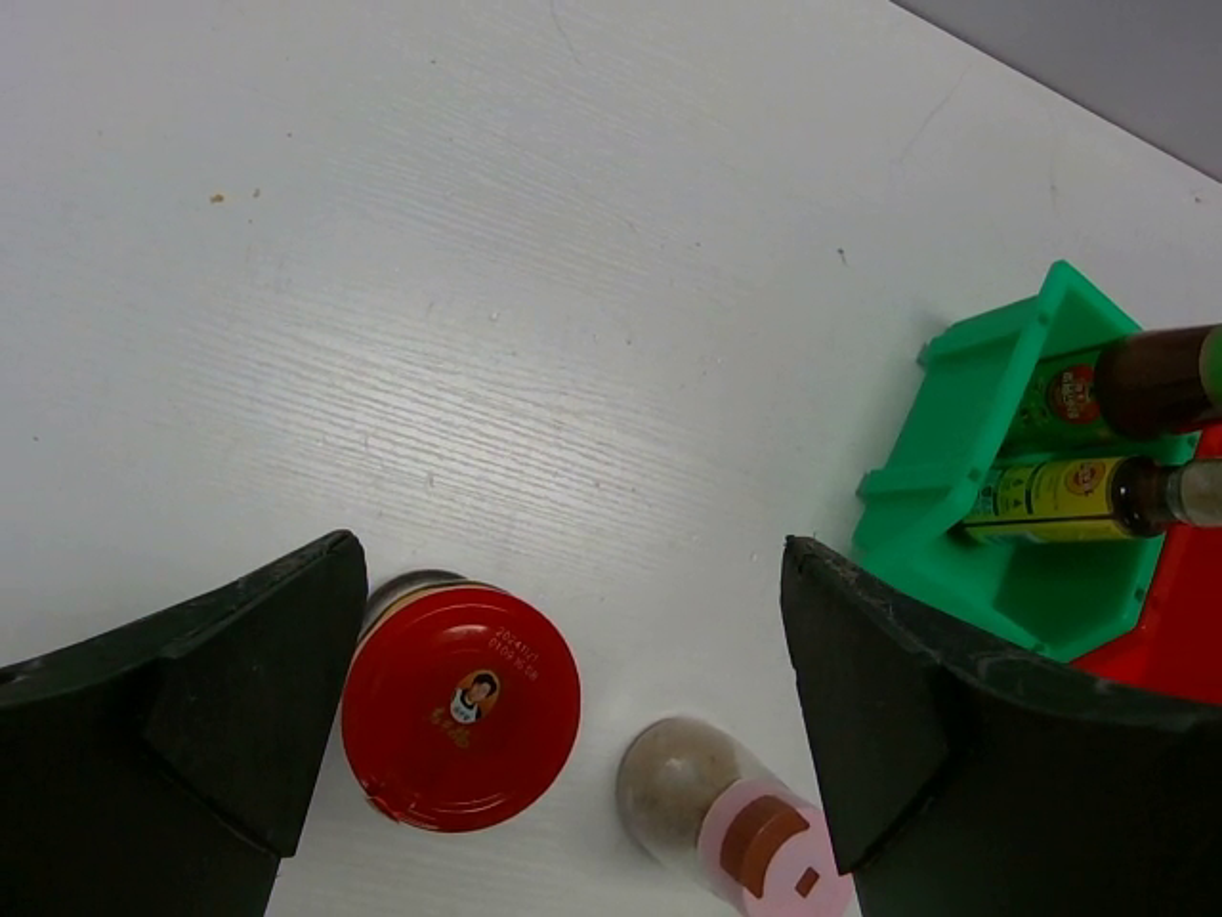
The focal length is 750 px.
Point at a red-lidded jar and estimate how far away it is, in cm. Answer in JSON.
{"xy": [461, 711], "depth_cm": 20.1}
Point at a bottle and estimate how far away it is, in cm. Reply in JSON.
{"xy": [1079, 497], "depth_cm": 33.9}
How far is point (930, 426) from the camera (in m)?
0.394
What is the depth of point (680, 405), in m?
0.381
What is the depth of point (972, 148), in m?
0.459
